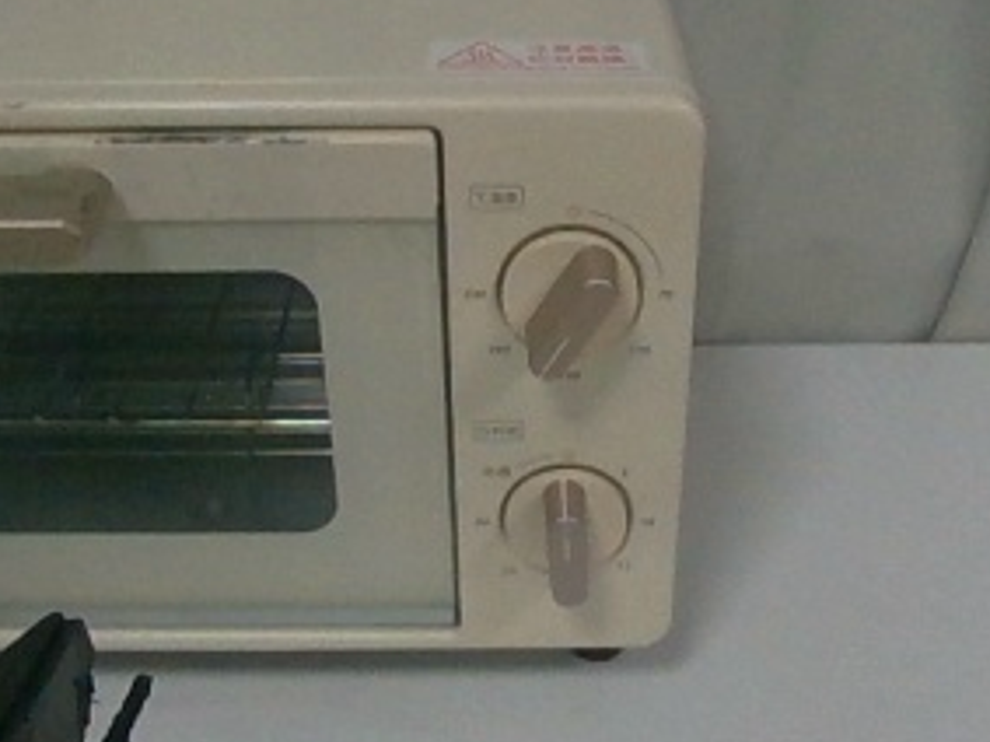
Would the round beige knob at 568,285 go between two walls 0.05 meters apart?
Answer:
Yes
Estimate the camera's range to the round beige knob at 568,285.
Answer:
Approximately 34.8 centimeters
